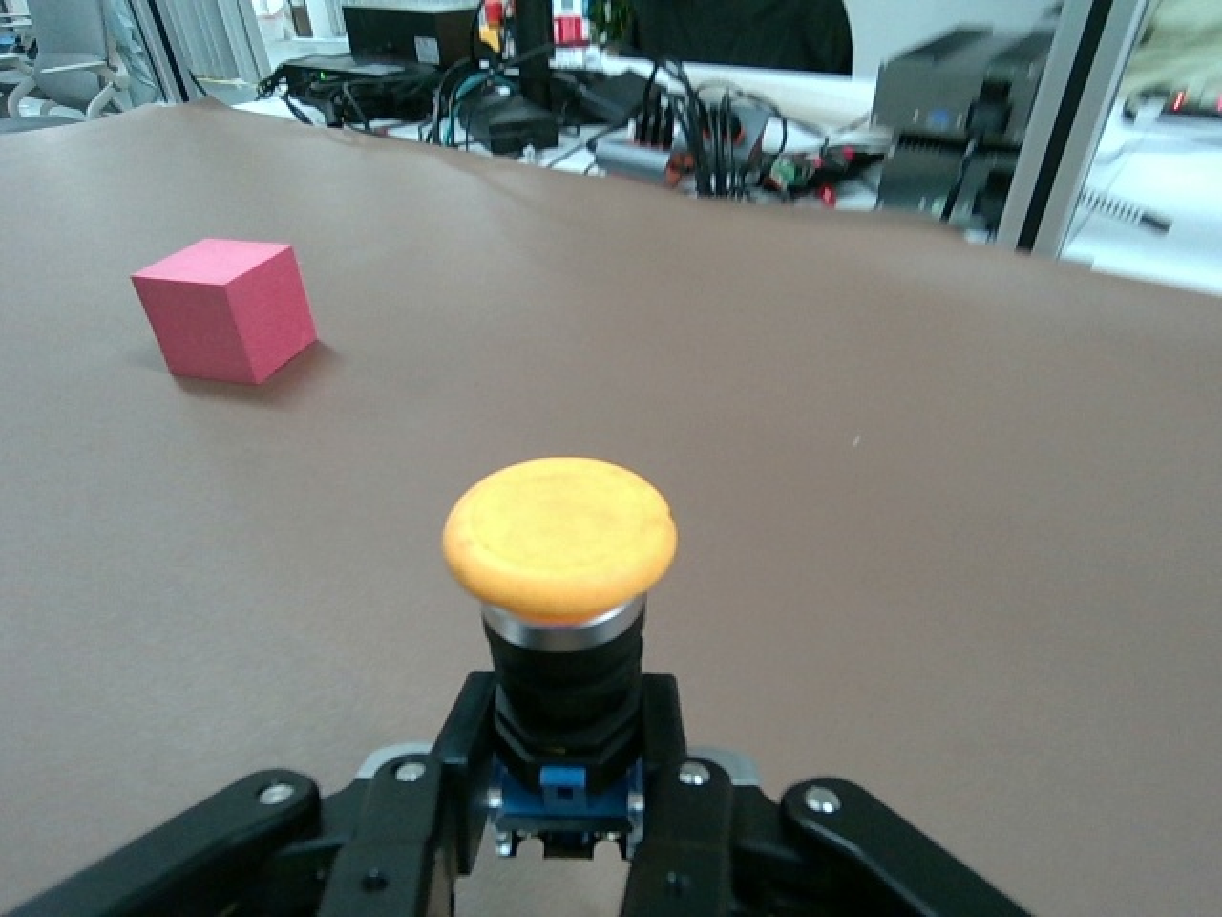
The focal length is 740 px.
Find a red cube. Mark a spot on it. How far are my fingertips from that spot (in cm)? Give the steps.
Where the fingertips would meet: at (570, 746), depth ≈ 16.4 cm
Red cube: at (226, 306), depth ≈ 37.8 cm
Ahead = object depth - fingertip depth = 37.8 - 16.4 = 21.4 cm
Right of the fingertips ≈ -19.1 cm
Down from the fingertips ≈ -14.5 cm
Straight-line distance = sqrt(ahead^2 + right^2 + down^2) = sqrt(21.4^2 + (-19.1)^2 + (-14.5)^2) = 32.1 cm
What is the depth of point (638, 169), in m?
0.738
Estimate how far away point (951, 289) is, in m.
0.487
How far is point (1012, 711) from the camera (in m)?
0.231
